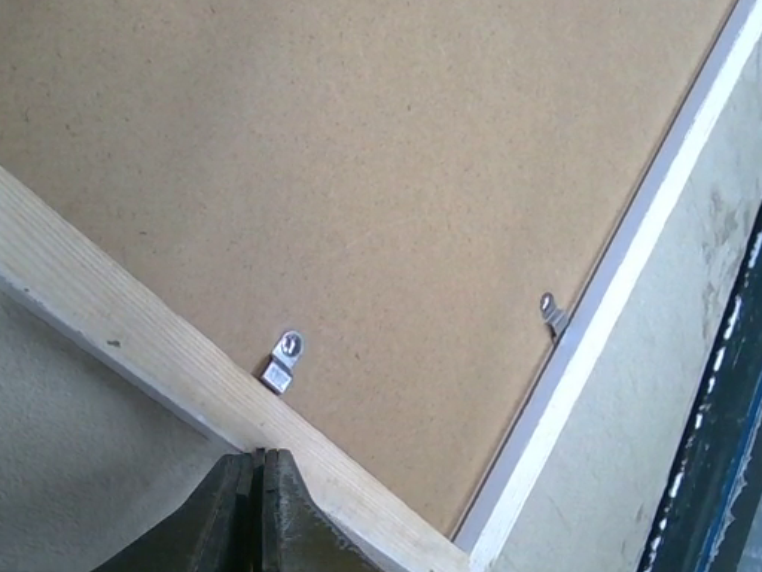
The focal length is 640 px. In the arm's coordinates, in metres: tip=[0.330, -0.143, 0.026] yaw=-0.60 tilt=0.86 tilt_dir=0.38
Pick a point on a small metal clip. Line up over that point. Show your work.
Small metal clip: pixel (287, 352)
Spot straight below the gripper: (239, 457)
Error right in the image ≈ 0.014 m
Error up in the image ≈ 0.024 m
Image right, in the arm's axes = (cos(yaw), sin(yaw)) = (cos(-0.60), sin(-0.60)) = (0.825, -0.565)
Image up, in the arm's axes = (-sin(yaw), cos(yaw)) = (0.565, 0.825)
Move = error right * image right + error up * image up = 0.014 * (0.825, -0.565) + 0.024 * (0.565, 0.825) = (0.025, 0.012) m
Target = tip + move = (0.330, -0.143) + (0.025, 0.012) = (0.355, -0.131) m
Length of the move = sqrt(0.025^2 + 0.012^2) = 0.028 m
Lined up to begin with (within 0.02 m)? 0.028 >= 0.02, so no
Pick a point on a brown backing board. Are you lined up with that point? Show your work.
Brown backing board: pixel (349, 166)
Spot straight below the gripper: (239, 457)
Error right in the image ≈ 0.030 m
Error up in the image ≈ 0.071 m
Image right, in the arm's axes = (cos(yaw), sin(yaw)) = (cos(-0.60), sin(-0.60)) = (0.825, -0.565)
Image up, in the arm's axes = (-sin(yaw), cos(yaw)) = (0.565, 0.825)
Move = error right * image right + error up * image up = 0.030 * (0.825, -0.565) + 0.071 * (0.565, 0.825) = (0.065, 0.042) m
Target = tip + move = (0.330, -0.143) + (0.065, 0.042) = (0.395, -0.101) m
Length of the move = sqrt(0.065^2 + 0.042^2) = 0.077 m
Lined up (within 0.02 m)? 0.077 >= 0.02, so no
